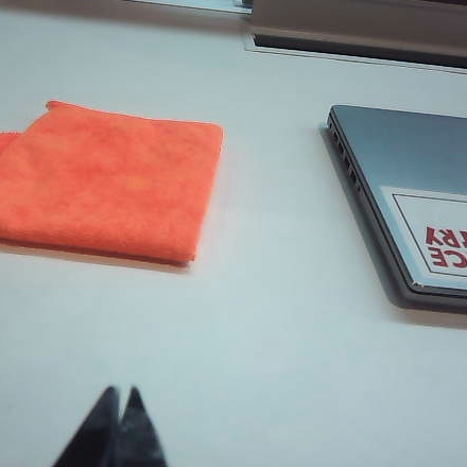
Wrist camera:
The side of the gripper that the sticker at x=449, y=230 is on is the right.
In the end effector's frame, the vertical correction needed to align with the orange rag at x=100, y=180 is 62 mm down.
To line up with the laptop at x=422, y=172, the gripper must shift right.
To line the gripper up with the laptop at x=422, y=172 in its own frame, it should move 198 mm right and 70 mm down.
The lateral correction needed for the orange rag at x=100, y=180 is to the left.
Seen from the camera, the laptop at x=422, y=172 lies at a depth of 365 mm.
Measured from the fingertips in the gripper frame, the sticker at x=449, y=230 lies 187 mm right, 81 mm down and 204 mm forward.
